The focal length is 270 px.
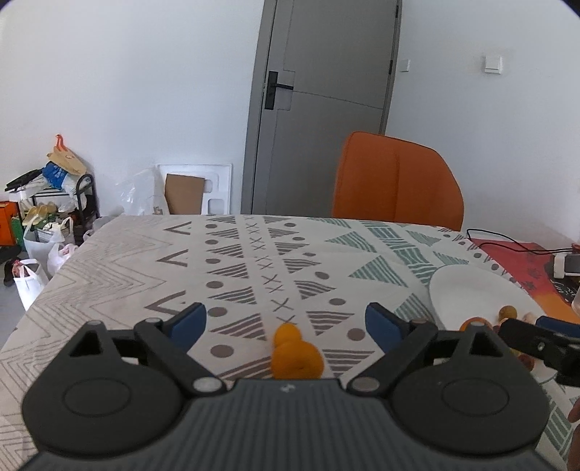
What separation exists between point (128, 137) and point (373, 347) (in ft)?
5.485

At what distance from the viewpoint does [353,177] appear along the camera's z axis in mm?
665

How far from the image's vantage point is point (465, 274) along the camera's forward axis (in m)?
0.302

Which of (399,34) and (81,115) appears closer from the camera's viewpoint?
(81,115)

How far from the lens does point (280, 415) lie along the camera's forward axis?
0.049 meters

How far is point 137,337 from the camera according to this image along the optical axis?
83 mm

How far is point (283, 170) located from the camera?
1.612 metres

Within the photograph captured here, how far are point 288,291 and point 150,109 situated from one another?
152.0cm

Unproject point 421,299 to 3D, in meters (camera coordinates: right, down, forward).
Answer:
(0.163, 0.069, 0.295)

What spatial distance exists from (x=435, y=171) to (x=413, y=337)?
0.836 meters

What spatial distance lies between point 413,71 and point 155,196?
1.658 meters

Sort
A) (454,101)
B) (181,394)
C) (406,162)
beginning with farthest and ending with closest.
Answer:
(454,101)
(406,162)
(181,394)

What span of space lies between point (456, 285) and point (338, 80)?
4.971ft

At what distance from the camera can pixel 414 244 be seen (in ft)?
1.394

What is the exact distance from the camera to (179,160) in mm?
1467

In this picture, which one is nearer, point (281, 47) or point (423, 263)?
point (423, 263)

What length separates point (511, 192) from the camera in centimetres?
73.3

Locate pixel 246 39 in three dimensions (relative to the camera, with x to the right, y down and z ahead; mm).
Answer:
(-233, -1146, 1196)

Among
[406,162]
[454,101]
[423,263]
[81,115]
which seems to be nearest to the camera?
[423,263]

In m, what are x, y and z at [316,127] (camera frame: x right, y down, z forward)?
(0.173, -0.693, 1.518)

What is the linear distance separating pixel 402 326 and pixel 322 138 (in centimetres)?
161.2

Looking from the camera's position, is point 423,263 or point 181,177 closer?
point 423,263

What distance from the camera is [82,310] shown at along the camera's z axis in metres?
0.205
